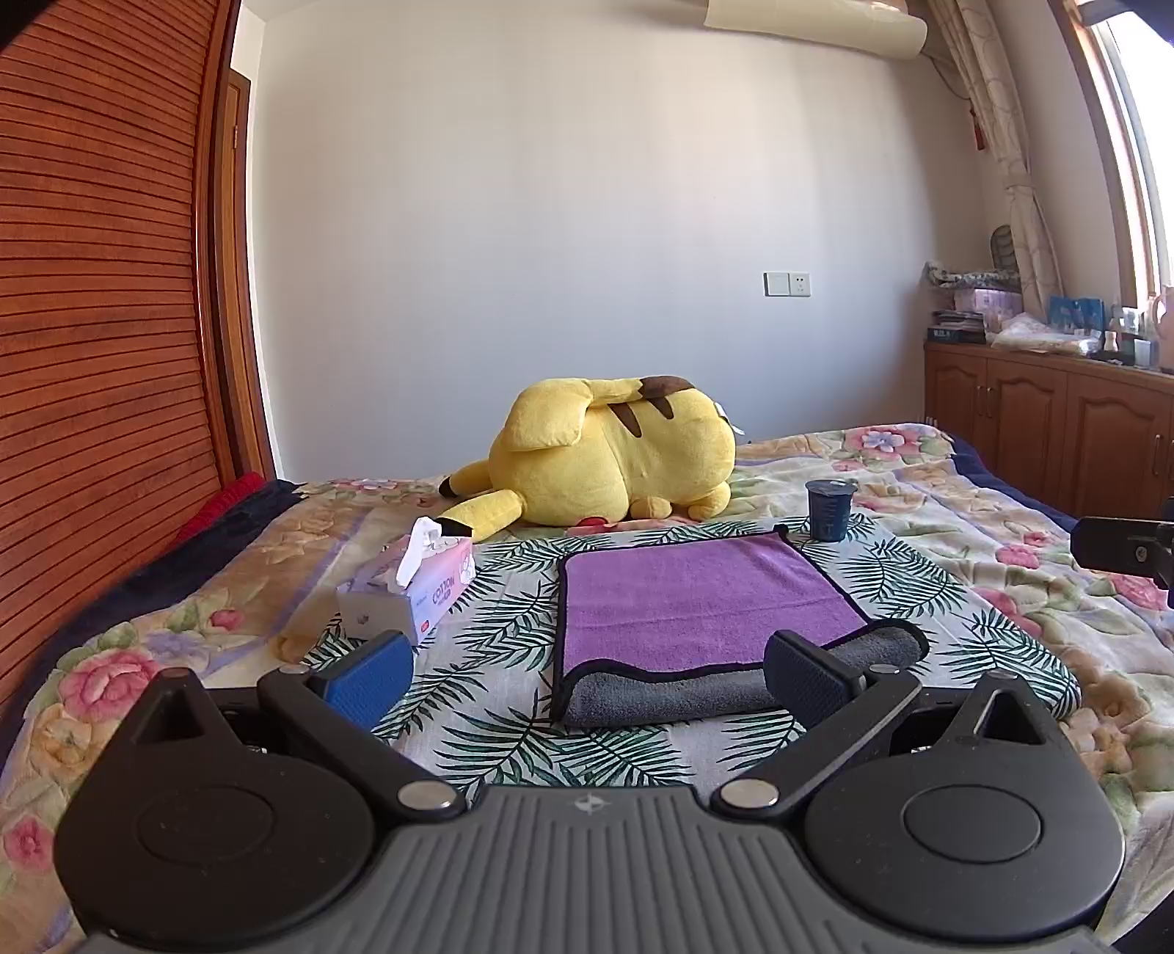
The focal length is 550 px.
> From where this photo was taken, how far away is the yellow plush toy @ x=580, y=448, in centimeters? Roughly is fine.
79 cm
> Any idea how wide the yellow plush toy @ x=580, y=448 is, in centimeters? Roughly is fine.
21 cm
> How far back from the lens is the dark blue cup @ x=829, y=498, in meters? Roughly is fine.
0.63 m
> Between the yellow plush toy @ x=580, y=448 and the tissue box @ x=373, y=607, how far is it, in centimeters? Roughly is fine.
41 cm
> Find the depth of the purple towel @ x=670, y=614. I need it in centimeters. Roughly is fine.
50 cm
